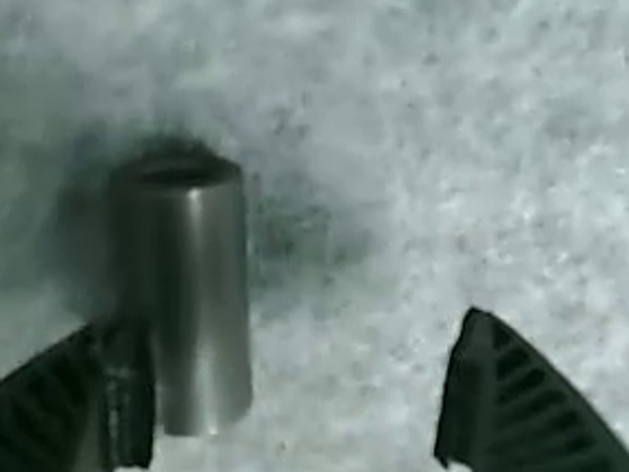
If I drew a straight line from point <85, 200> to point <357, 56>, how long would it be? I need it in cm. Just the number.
4.3
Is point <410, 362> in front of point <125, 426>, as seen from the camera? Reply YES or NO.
NO
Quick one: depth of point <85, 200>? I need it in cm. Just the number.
13.9
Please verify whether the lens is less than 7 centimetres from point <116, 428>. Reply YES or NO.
NO
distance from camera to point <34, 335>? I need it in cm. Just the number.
14.4
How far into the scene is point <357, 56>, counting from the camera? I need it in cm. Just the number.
13.5
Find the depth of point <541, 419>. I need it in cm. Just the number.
10.8
